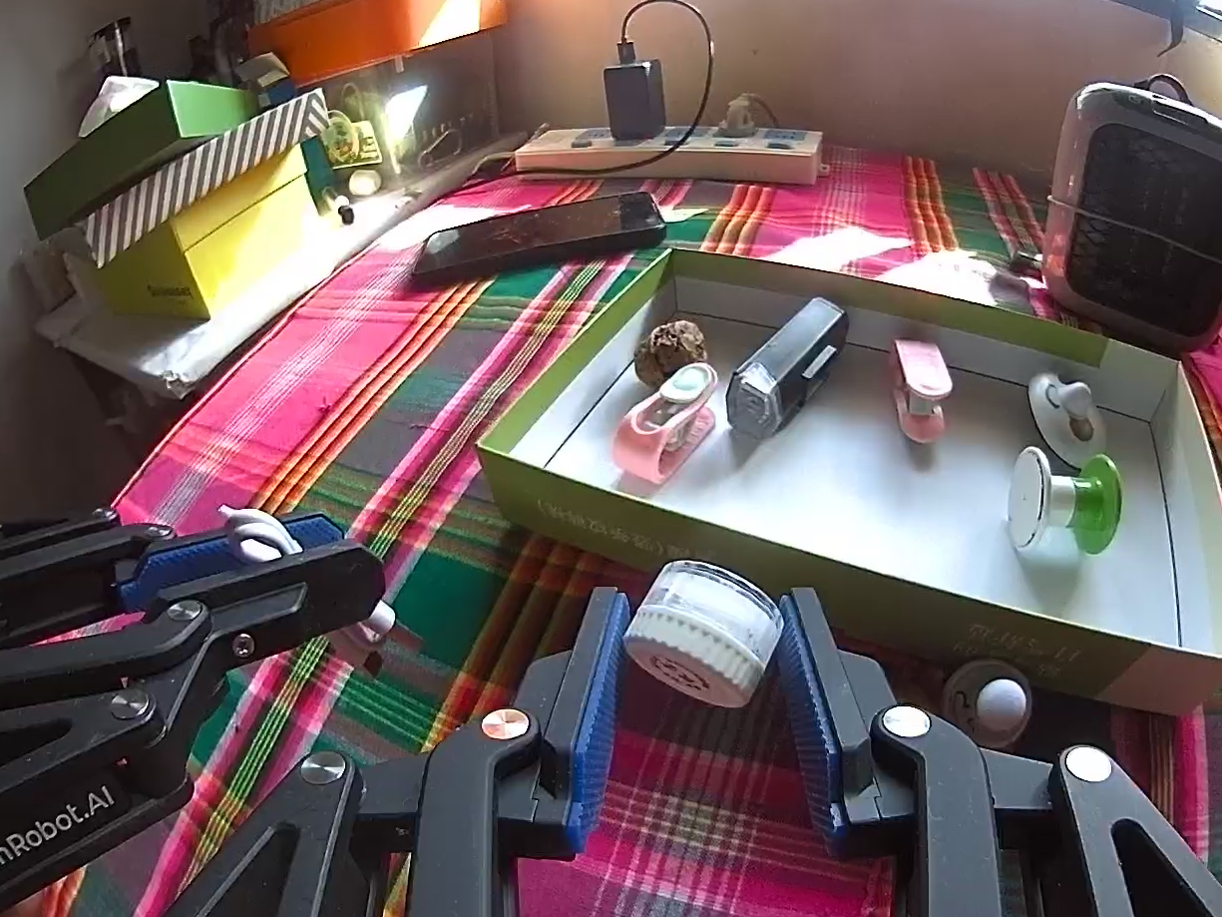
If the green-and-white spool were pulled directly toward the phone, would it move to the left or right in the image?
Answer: left
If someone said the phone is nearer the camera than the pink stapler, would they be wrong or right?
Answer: wrong
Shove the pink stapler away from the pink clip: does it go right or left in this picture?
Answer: right
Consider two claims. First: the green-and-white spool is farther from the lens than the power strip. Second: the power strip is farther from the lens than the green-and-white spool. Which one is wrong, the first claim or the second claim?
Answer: the first claim
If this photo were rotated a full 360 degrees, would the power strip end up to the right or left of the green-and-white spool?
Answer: left
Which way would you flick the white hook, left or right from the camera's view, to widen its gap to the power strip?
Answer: right
